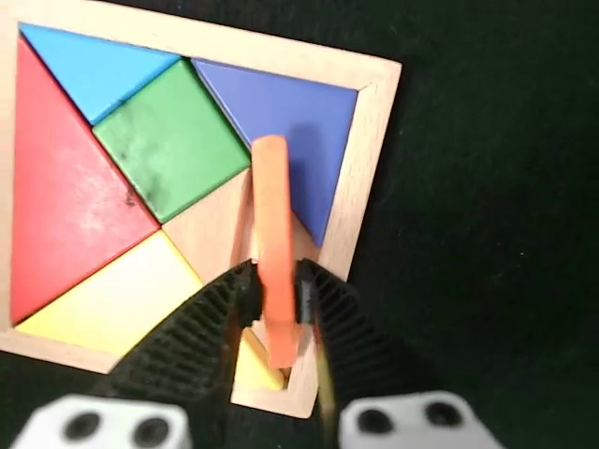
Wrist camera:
the green square at <173, 150> aperture needed	3.7 centimeters
more remote of the yellow triangle at <121, 295> and the dark blue triangle at <289, 108>	the yellow triangle
true distance the light blue triangle at <94, 65> to the red triangle at <65, 214>	4.9 centimeters
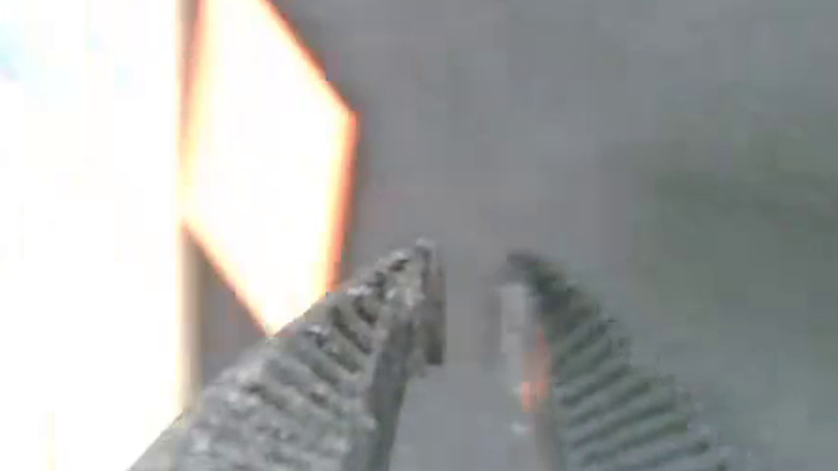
the orange parallelogram at <264, 174> aperture needed	3.5 centimeters
